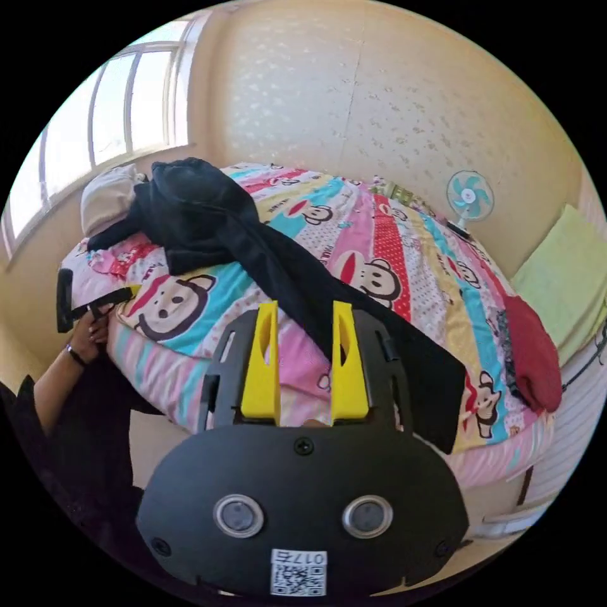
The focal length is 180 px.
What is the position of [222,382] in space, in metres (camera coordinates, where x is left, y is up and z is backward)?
(0.034, -0.031, -0.068)

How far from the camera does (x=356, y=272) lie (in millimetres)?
414

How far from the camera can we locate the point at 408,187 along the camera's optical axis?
104.8 cm

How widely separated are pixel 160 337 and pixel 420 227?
1125 mm

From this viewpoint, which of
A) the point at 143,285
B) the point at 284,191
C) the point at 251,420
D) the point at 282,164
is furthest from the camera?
the point at 282,164

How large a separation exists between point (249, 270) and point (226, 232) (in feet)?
0.349

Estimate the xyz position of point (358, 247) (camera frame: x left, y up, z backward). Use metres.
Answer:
(-0.174, 0.188, -0.493)

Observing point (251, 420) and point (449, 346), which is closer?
point (251, 420)

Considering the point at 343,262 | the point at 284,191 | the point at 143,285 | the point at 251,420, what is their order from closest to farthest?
the point at 251,420
the point at 143,285
the point at 343,262
the point at 284,191

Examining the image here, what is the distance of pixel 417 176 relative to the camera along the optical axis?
0.955 m

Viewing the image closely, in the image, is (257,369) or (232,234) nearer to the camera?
(257,369)

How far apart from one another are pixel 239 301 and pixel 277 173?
49.03 inches

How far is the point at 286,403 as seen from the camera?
204mm

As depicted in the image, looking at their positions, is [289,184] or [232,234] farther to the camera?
[289,184]

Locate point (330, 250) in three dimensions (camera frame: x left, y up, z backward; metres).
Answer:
(-0.081, 0.165, -0.463)

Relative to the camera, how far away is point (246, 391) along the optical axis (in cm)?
6.6

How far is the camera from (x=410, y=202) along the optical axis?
0.972m

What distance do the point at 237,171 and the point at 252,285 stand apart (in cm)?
132.0

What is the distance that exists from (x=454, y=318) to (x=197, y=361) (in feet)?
1.852

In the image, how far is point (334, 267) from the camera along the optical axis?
0.416m

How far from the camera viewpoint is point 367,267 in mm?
432

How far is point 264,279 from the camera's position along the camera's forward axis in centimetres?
32.2

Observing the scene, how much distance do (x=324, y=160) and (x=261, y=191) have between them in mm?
891
